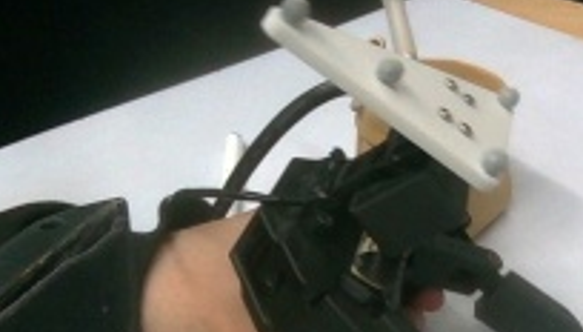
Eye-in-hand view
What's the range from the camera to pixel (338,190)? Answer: 7.1 inches
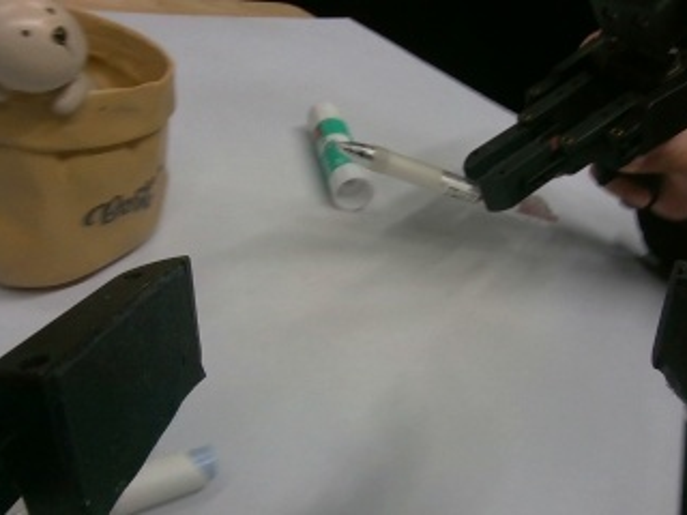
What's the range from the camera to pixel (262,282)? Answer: 8.7 inches
